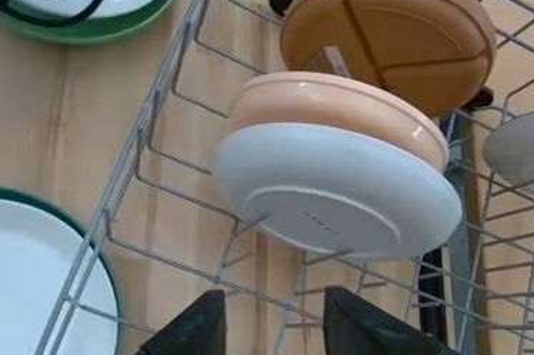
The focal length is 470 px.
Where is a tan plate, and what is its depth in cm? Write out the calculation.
Location: (309, 97)
Opposite edges: (236, 94), (440, 133)
Apparent size = sqrt((440 - 236)^2 + (133 - 94)^2) = 208 px
Real size ≈ 15.0 cm
Distance from the camera = focal length * real size / apparent size = 470 * 15.0 / 208 = 33.9 cm
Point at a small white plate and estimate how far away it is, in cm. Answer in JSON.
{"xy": [52, 3], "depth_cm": 47.7}
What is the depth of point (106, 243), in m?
0.465
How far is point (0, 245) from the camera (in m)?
0.423
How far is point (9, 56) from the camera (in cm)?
47.8
